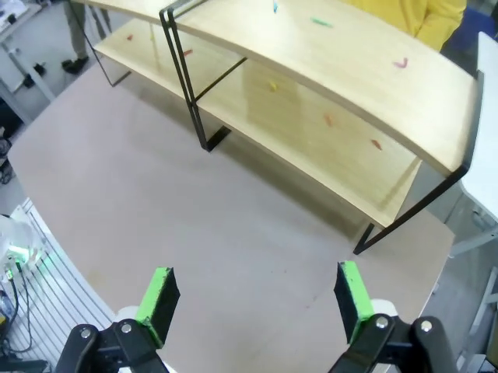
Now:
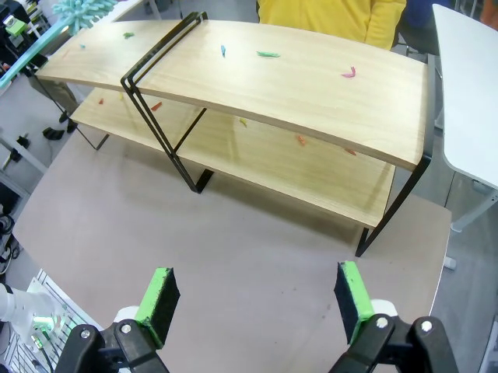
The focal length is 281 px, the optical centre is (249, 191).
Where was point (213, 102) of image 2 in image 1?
[255, 53]
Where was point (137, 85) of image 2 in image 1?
[176, 20]
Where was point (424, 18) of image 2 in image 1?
[467, 43]
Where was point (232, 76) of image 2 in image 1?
[280, 33]
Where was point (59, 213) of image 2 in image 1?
[59, 142]
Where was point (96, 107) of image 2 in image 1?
[123, 42]
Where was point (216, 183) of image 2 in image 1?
[228, 146]
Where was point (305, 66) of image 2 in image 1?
[357, 44]
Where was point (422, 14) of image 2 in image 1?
[465, 39]
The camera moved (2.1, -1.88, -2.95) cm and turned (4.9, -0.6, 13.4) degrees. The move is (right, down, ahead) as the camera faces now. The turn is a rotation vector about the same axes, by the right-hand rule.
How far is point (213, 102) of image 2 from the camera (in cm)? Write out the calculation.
Match in image 1: (255, 53)
Lens distortion: too large to triangulate
Depth: about 33.8 cm
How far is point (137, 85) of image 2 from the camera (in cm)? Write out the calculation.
Match in image 1: (176, 20)
Lens distortion: too large to triangulate
Depth: about 38.4 cm
